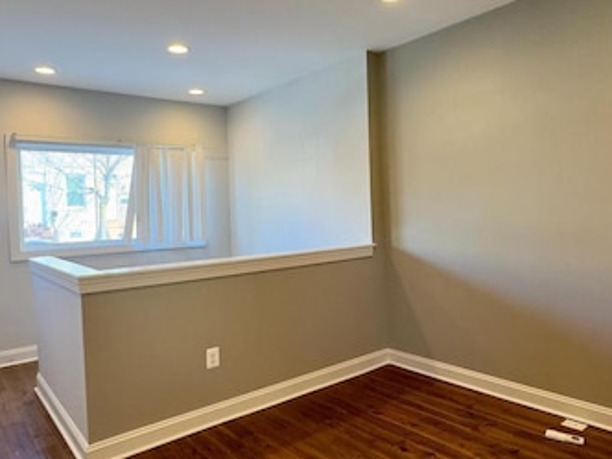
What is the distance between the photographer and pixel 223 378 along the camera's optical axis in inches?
117

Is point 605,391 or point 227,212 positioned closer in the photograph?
point 605,391

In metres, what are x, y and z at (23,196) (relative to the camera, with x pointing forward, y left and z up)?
(4.24, 2.60, 0.31)

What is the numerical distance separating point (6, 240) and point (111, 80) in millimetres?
1723

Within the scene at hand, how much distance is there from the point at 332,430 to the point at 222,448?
0.65m

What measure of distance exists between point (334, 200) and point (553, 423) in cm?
224

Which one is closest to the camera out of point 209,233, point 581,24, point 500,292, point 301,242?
point 581,24

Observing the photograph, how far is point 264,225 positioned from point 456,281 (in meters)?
2.21

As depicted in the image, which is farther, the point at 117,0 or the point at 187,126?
the point at 187,126

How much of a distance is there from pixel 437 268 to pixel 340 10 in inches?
75.9

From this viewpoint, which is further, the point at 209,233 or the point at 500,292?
the point at 209,233

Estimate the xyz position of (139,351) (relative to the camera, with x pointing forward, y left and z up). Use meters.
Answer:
(2.61, 0.94, -0.68)

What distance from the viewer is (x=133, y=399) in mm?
2599

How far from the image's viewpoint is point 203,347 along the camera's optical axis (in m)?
2.86

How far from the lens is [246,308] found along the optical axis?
306 cm

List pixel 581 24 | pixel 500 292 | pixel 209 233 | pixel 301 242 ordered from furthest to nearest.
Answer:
pixel 209 233 > pixel 301 242 > pixel 500 292 > pixel 581 24

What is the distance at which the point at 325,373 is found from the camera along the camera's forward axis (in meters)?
3.48

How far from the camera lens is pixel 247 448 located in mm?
2612

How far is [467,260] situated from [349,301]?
926 mm

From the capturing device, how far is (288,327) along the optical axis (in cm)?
329

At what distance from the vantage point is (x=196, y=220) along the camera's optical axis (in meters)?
5.23

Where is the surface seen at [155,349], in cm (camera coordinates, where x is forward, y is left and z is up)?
(267, 86, -68)

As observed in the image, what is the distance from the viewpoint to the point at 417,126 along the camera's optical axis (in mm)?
3556
